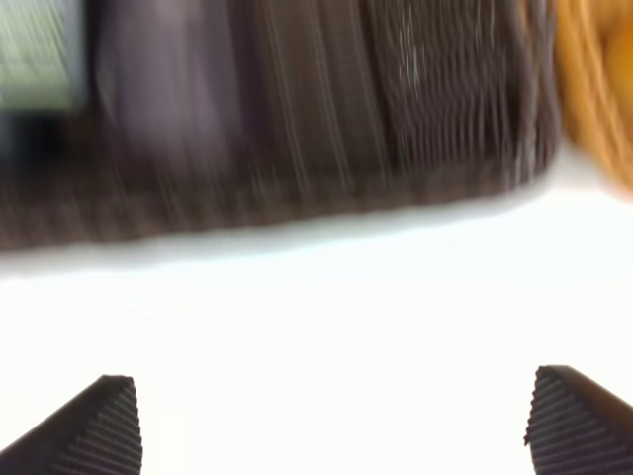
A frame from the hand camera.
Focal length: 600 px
The spot at pixel 195,112 appears at a camera distance of 28.3cm.
The photo places the spot at pixel 76,308 at a depth of 26.9cm.
The camera's distance to the spot at pixel 177,378 comes out to 27.2cm.
In the real scene, the spot at pixel 439,293 and the spot at pixel 76,308 are separated by 16.9cm, point to point.
The spot at pixel 177,378 and the spot at pixel 168,381 sit about 0.4cm from each other.
The z-distance from the camera to the spot at pixel 371,234 is 29.3cm.
From the look of it, the spot at pixel 372,141 is 29.3cm from the camera.
